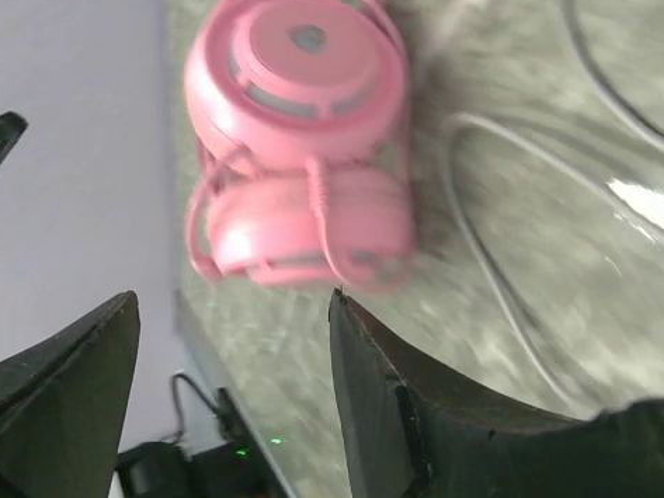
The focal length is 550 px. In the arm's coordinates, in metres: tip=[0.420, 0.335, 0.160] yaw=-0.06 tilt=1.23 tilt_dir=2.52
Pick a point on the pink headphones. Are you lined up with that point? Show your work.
Pink headphones: at (298, 72)
Where the gripper would land if lowered vertically: (594, 235)
Error right in the image ~ -0.093 m
Error up in the image ~ 0.053 m
Image right, in the arm's axes = (cos(yaw), sin(yaw)) = (cos(-0.06), sin(-0.06)) = (0.998, -0.060)
Image up, in the arm's axes = (-sin(yaw), cos(yaw)) = (0.060, 0.998)
Move = error right * image right + error up * image up = -0.093 * (0.998, -0.060) + 0.053 * (0.060, 0.998) = (-0.090, 0.058) m
Target = tip + move = (0.420, 0.335) + (-0.090, 0.058) = (0.330, 0.393) m
Length of the move = sqrt((-0.090)**2 + 0.058**2) = 0.107 m
Lined up (within 0.02 m)? 0.107 >= 0.02, so no
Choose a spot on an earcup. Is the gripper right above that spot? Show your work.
Earcup: at (263, 233)
Where the gripper would land if lowered vertically: (594, 235)
Error right in the image ~ -0.085 m
Error up in the image ~ -0.014 m
Image right, in the arm's axes = (cos(yaw), sin(yaw)) = (cos(-0.06), sin(-0.06)) = (0.998, -0.060)
Image up, in the arm's axes = (-sin(yaw), cos(yaw)) = (0.060, 0.998)
Move = error right * image right + error up * image up = -0.085 * (0.998, -0.060) + (-0.014) * (0.060, 0.998) = (-0.086, -0.009) m
Target = tip + move = (0.420, 0.335) + (-0.086, -0.009) = (0.334, 0.326) m
Length of the move = sqrt((-0.086)**2 + (-0.009)**2) = 0.086 m
Lined up (within 0.02 m)? 0.086 >= 0.02, so no
